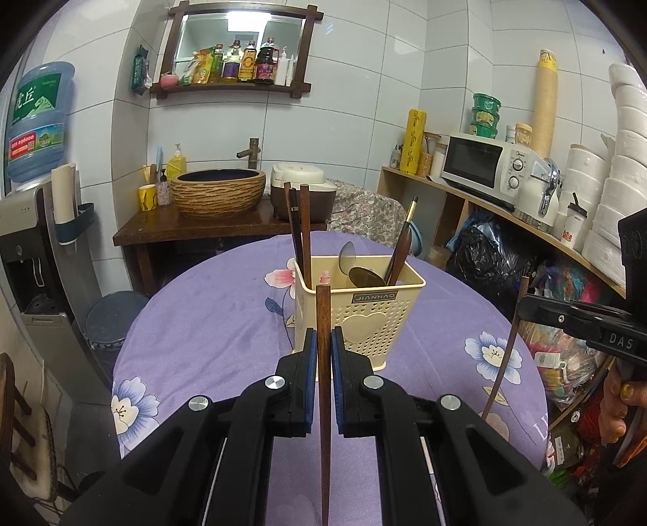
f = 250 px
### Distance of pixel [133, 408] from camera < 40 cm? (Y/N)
Y

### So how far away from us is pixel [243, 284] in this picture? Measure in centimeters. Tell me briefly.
The estimated depth of pixel [243, 284] from the camera is 47.3 cm.

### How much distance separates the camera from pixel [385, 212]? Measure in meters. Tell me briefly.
From the lens, pixel [385, 212] is about 0.946 m away.

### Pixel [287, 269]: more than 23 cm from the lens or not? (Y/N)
Y

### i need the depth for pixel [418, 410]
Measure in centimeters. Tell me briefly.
The estimated depth of pixel [418, 410] from the camera is 7.1 cm.

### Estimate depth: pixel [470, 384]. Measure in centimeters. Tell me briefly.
Pixel [470, 384] has a depth from the camera of 31.7 cm.

